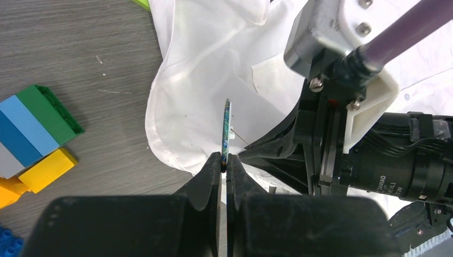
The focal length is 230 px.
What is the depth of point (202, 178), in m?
0.098
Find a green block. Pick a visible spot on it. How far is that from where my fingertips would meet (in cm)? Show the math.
Where the fingertips would meet: at (221, 157), depth ≈ 14.9 cm
Green block: at (37, 97), depth ≈ 23.1 cm
Forward = object depth - fingertip depth = 23.1 - 14.9 = 8.2 cm
Right of the fingertips ≈ -18.9 cm
Down from the fingertips ≈ -5.0 cm
Distance = sqrt(forward^2 + right^2 + down^2) = sqrt(8.2^2 + (-18.9)^2 + (-5.0)^2) = 21.2 cm
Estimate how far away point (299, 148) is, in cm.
16.2
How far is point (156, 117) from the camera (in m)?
0.269
